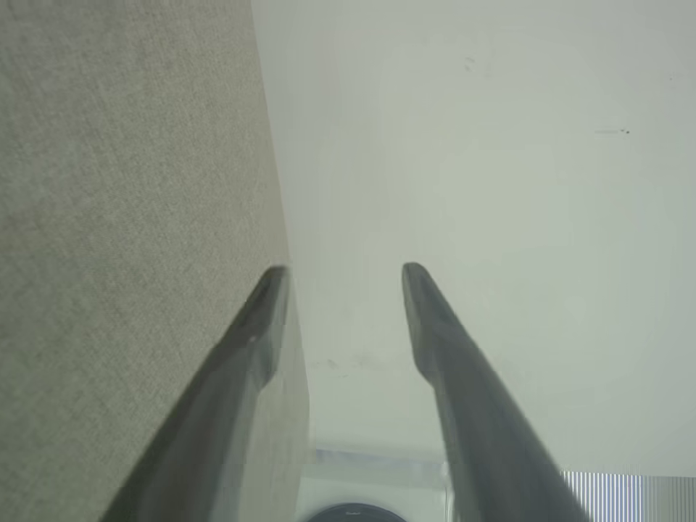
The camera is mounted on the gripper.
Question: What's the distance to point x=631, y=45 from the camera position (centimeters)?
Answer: 39.5 centimeters

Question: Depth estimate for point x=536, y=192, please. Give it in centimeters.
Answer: 49.1 centimeters

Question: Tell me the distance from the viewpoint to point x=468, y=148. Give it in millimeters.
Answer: 481 millimeters

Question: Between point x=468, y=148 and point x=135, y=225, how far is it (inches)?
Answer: 17.2 inches

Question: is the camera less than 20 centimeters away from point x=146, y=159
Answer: yes

